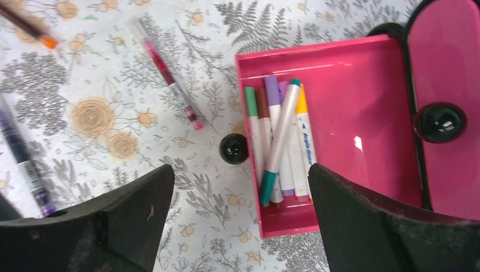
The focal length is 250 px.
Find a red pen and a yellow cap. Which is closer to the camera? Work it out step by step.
Red pen: pixel (137, 29), depth ≈ 27.1 cm
Yellow cap: pixel (302, 109), depth ≈ 24.2 cm
Comparison: 24.2 < 27.1
Closer: yellow cap
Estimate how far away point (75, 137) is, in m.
0.253
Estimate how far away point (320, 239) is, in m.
0.319
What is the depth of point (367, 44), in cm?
23.0
